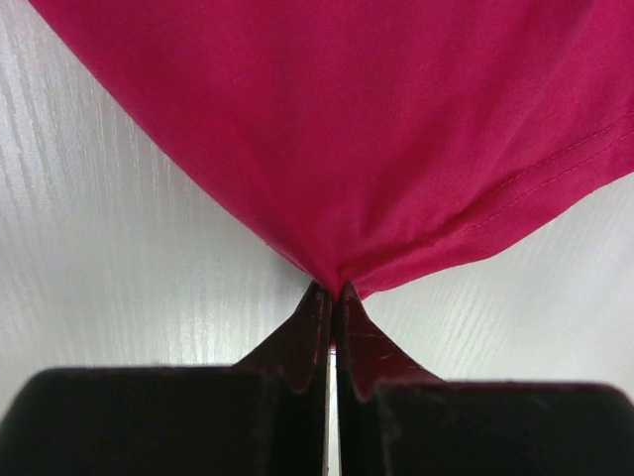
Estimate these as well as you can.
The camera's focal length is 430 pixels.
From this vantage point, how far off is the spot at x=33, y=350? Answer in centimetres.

13.8 cm, roughly.

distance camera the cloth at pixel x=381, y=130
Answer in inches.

About 4.9 in.

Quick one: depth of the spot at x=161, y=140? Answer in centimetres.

The depth is 11.4 cm.

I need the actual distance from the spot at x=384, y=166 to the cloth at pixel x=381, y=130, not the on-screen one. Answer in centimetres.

They're about 1.1 cm apart.

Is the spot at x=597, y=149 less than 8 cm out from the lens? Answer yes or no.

No

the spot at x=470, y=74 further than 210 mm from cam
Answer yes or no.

No

